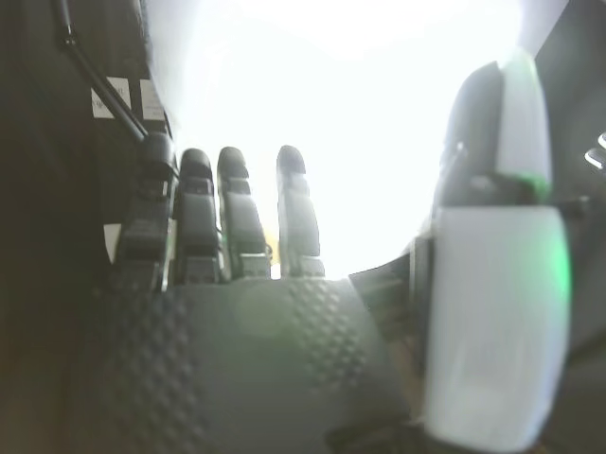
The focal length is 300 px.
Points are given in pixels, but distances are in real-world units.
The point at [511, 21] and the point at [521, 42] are 3.7 cm apart.
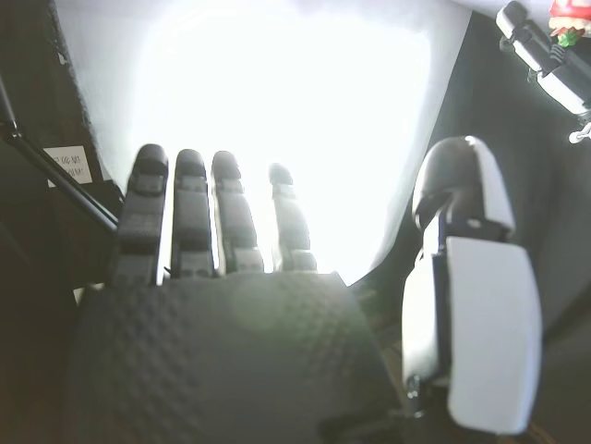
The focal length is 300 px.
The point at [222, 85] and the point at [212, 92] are 1.4 cm apart.
